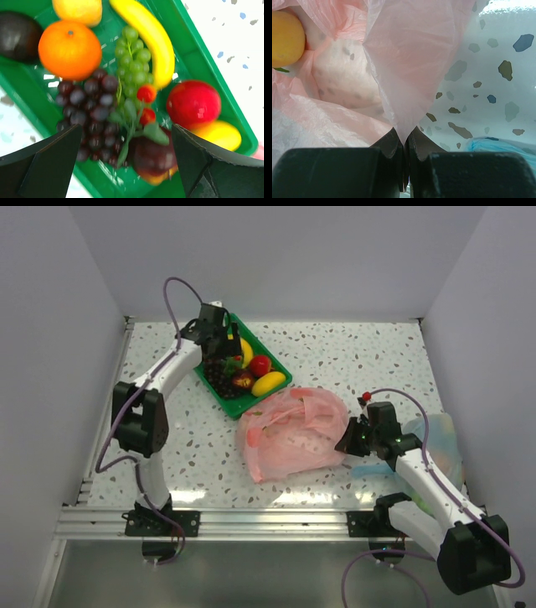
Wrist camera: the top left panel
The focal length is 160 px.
the red-berried green sprig at (145,94) sideways distance from gripper:
0.9 in right
fingertip plane to the banana at (148,37):
5.5 in
the red-berried green sprig at (145,94) depth along approach from the fingertips:
2.3 in
side offset from the jaws to the banana at (148,37):
1.1 in right
fingertips → the dark red fruit at (154,154):
2.8 in
